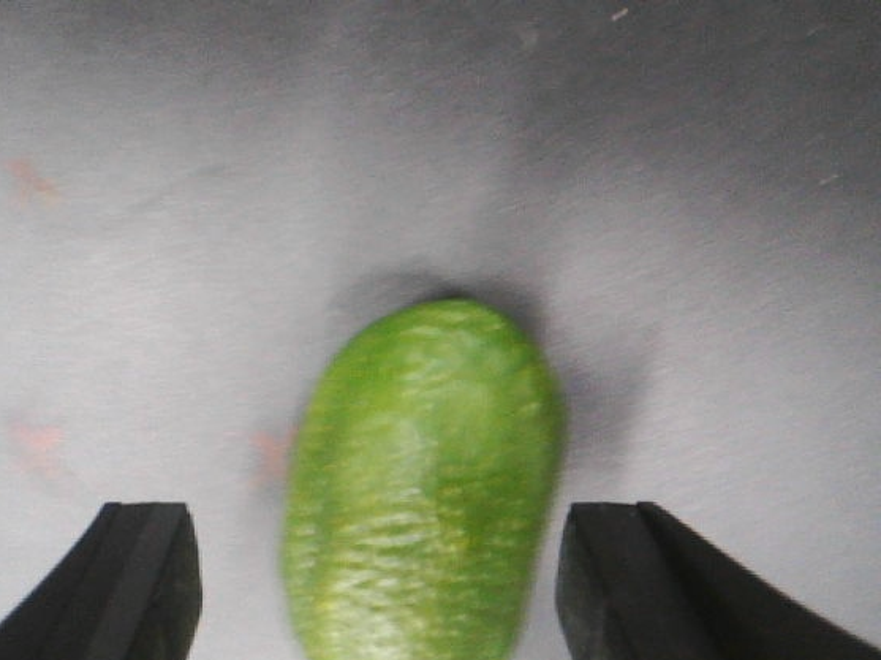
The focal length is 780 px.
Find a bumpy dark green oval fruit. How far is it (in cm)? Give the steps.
Pixel: (426, 462)
Endpoints: (290, 477), (540, 537)
Size in the image = √((540 - 290)² + (537 - 477)²) = 257 px
True size ≈ 4.9 cm
Distance = focal length · true size / size in the image = 780 · 4.9 / 257 = 14.9 cm
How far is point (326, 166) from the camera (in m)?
0.16
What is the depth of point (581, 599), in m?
0.10
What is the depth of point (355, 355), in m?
0.15
